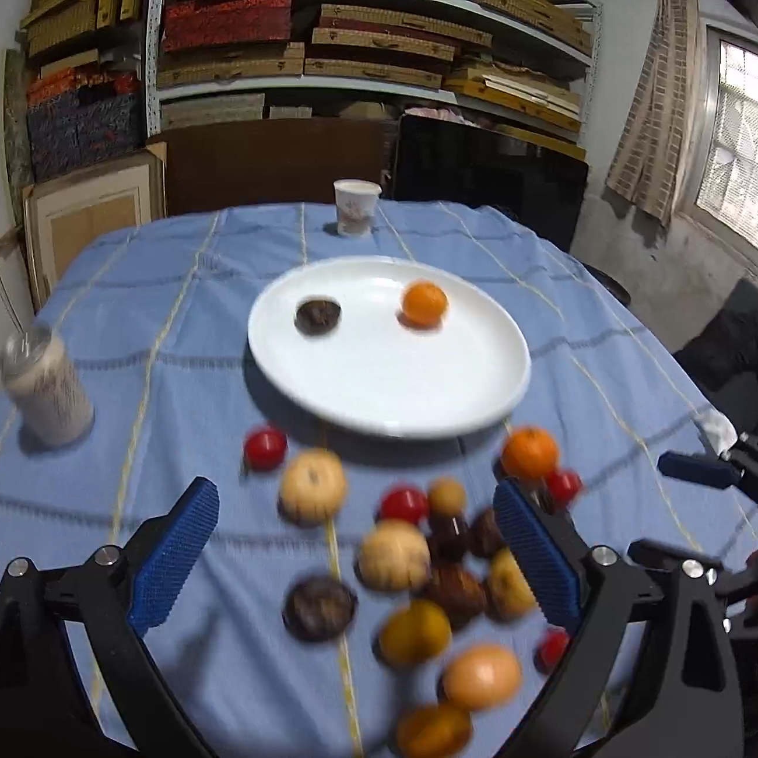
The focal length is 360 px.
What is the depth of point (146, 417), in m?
0.258
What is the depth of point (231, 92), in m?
0.931
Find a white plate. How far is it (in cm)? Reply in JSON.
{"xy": [375, 375], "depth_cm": 30.8}
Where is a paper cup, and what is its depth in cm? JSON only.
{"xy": [355, 196], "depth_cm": 47.9}
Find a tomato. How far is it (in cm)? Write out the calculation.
Position in the image: (265, 446)
Opposite edges: (265, 427), (265, 471)
Size in the image = 471 − 427 = 44 px
Physical size ≈ 3.0 cm
Depth = focal length × physical size ÷ size in the image = 360 × 3.0 ÷ 44 = 24.5 cm
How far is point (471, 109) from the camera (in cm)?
113.2
